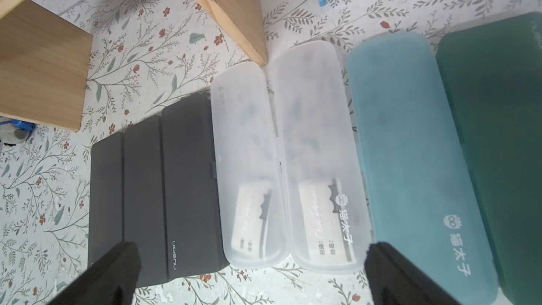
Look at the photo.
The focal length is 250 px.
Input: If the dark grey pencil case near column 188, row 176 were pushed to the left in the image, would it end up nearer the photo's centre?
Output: No.
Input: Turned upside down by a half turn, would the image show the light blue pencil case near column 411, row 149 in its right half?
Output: No.
